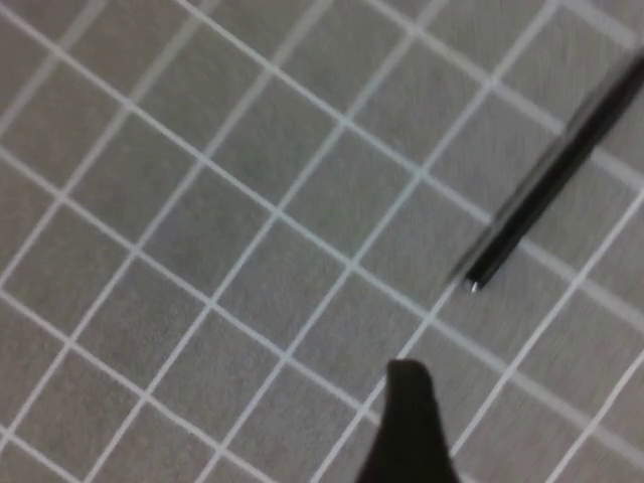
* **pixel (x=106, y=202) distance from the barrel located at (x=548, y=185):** 20.8 centimeters
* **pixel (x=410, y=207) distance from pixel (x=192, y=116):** 11.4 centimeters
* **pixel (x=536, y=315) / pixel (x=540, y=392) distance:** 3.5 centimeters
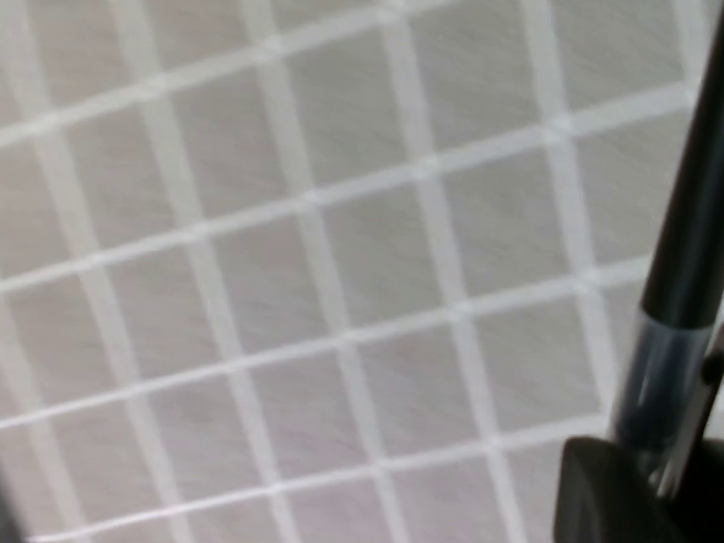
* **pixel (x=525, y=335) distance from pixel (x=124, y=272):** 12.8 centimeters
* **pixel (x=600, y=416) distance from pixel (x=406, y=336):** 6.3 centimeters
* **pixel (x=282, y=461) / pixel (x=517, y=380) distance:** 8.2 centimeters
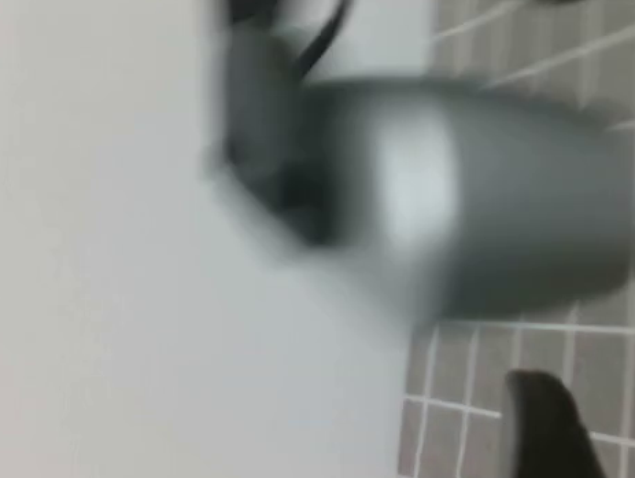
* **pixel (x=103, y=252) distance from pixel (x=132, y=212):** 2.8 centimeters
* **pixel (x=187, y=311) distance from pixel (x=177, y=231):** 4.6 centimeters
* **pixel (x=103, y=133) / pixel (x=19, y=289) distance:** 9.7 centimeters
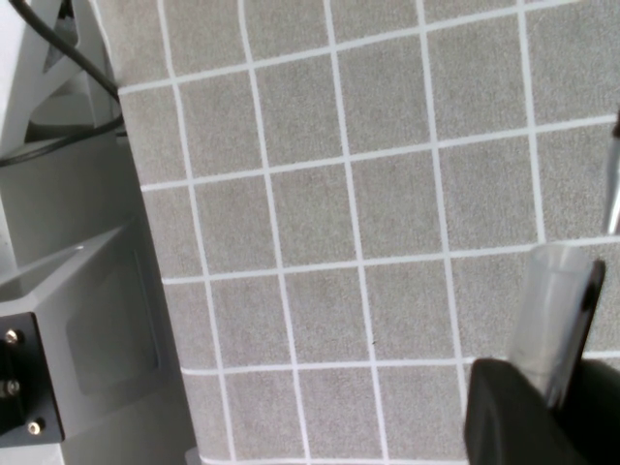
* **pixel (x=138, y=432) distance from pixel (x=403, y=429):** 25.1 centimeters
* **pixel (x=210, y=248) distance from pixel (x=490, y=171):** 12.9 centimeters
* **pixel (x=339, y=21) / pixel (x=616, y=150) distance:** 11.9 centimeters
